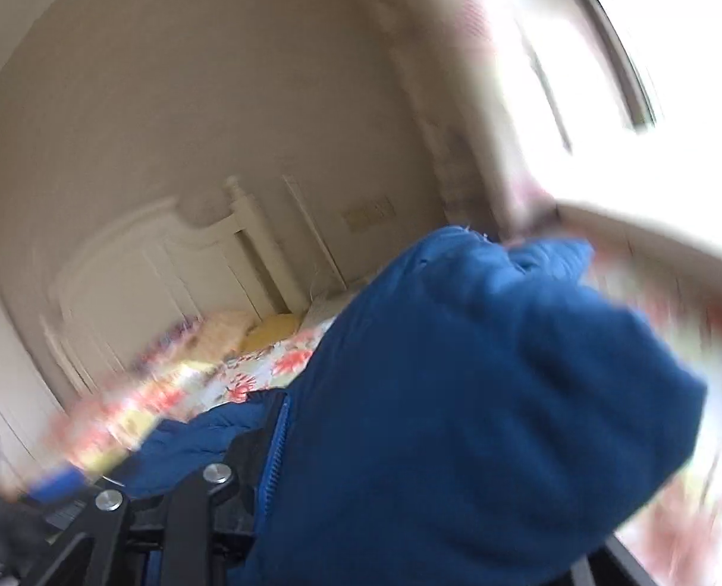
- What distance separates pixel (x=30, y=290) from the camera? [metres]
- 1.51 m
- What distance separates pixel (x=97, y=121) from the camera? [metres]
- 1.20 m
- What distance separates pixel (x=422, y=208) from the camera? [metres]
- 1.28 m
